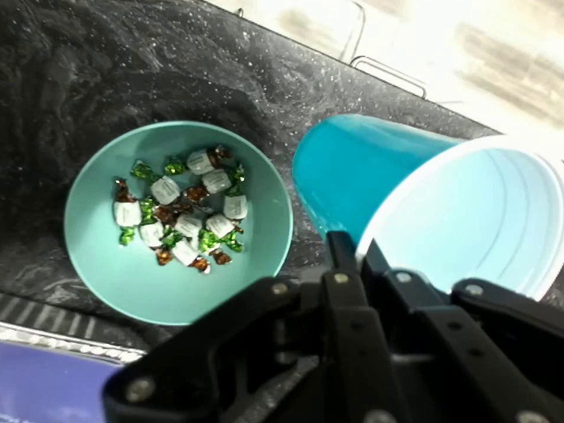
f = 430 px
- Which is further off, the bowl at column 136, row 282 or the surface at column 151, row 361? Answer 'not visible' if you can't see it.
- That's the bowl at column 136, row 282.
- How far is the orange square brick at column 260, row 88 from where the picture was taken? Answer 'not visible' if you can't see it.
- not visible
